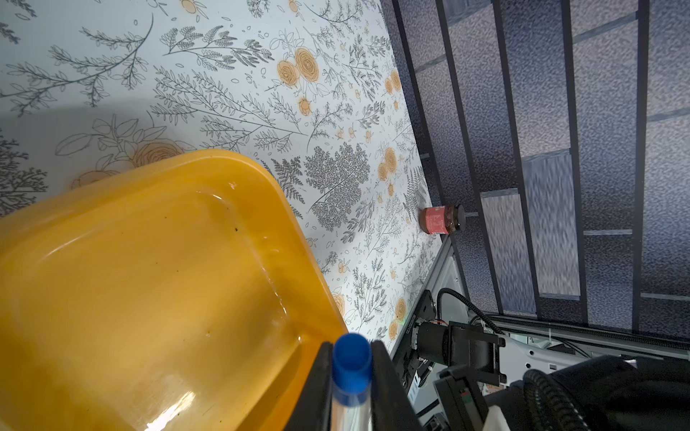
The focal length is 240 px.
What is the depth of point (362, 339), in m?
0.084
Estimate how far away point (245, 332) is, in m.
0.227
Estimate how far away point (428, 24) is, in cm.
50.5
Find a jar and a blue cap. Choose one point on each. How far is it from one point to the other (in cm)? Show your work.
Jar: pixel (439, 219), depth ≈ 50.4 cm
Blue cap: pixel (350, 349), depth ≈ 8.2 cm
Offset in the image plane ≈ 19.1 cm
Depth offset = 50.4 − 8.2 = 42.2 cm
Distance = √(offset in the image plane² + depth offset²) = √(19.1² + 42.2²) = 46.3 cm
